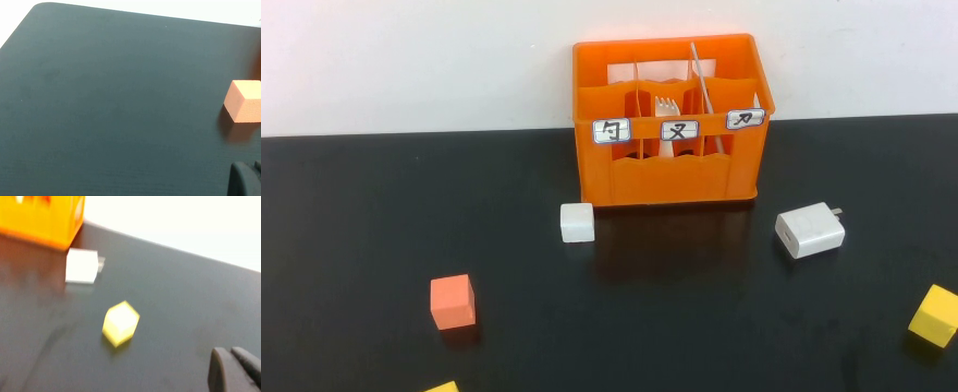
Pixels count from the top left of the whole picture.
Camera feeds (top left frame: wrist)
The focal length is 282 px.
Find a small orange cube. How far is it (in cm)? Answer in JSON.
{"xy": [247, 100], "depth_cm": 32.5}
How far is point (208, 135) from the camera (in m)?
0.324
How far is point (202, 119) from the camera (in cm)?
34.4
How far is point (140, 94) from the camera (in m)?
0.369
